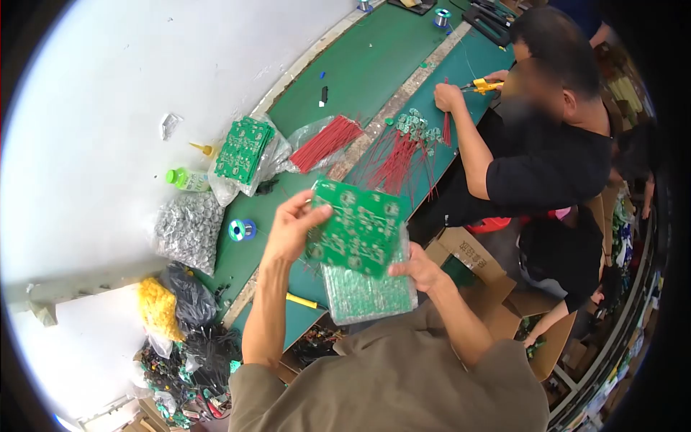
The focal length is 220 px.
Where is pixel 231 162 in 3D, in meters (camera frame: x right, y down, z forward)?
(-0.280, -0.162, 0.551)

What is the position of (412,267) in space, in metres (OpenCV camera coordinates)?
(0.131, 0.078, 0.345)

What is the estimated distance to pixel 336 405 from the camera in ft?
0.68

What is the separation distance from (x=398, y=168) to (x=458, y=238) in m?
0.70

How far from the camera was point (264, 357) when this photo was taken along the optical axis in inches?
12.42

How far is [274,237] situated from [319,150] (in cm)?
34.6

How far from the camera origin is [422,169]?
54.2 cm

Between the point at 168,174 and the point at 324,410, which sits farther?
the point at 168,174

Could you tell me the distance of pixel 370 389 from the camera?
8.91 inches

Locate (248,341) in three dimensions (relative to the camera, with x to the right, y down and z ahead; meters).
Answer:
(-0.149, 0.213, 0.327)

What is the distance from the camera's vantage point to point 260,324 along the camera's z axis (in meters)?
0.33

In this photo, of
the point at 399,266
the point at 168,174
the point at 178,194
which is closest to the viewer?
the point at 399,266

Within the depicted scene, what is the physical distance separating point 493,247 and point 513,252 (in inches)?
6.19

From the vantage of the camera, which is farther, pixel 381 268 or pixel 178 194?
pixel 178 194

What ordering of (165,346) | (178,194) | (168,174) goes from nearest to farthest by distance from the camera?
(168,174) < (178,194) < (165,346)

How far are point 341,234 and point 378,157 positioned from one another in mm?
304

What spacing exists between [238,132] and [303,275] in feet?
1.50

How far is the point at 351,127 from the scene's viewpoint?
1.865 feet

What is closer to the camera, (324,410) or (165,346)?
(324,410)

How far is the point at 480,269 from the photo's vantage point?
99.9cm

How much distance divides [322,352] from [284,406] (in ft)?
3.44

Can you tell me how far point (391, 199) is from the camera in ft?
1.06

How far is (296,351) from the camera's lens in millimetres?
1133
